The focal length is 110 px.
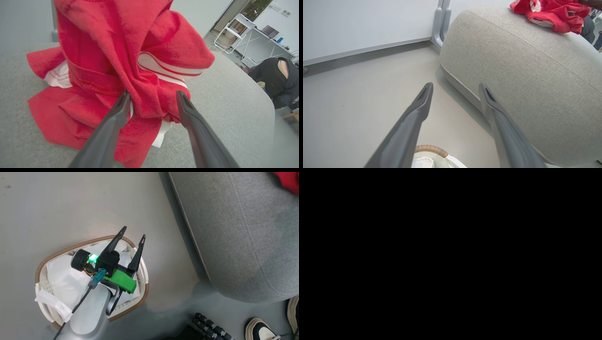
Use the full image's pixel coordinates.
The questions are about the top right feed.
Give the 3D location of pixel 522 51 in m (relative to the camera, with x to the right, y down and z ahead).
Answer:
(0.164, -0.068, 0.267)

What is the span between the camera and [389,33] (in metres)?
0.474

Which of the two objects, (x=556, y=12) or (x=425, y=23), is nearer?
(x=556, y=12)

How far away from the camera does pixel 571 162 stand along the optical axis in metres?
0.273

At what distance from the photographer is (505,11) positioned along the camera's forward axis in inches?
13.35

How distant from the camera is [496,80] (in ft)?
1.023

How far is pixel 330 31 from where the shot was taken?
1.075 ft

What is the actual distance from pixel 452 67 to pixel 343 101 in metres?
0.374

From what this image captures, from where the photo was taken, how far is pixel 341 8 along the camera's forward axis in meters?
0.313

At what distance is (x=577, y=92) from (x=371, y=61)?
2.263 ft

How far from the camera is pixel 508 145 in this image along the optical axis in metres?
0.056

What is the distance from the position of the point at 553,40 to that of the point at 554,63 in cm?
7.4

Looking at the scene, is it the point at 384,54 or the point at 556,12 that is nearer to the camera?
the point at 556,12

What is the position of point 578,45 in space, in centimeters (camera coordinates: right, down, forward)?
(33.0, -9.2, 28.2)

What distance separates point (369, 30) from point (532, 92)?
0.559 m

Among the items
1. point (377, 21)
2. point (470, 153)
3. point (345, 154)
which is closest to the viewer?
point (345, 154)

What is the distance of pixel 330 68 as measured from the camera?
413mm

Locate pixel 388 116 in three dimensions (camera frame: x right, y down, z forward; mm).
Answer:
(-211, 120, 366)

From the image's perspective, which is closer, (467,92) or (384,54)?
(467,92)

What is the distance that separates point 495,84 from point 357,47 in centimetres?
50.8

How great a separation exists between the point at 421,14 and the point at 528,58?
48.3cm

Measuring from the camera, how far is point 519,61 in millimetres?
270

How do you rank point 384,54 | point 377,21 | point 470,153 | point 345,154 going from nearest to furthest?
point 345,154 < point 470,153 < point 377,21 < point 384,54
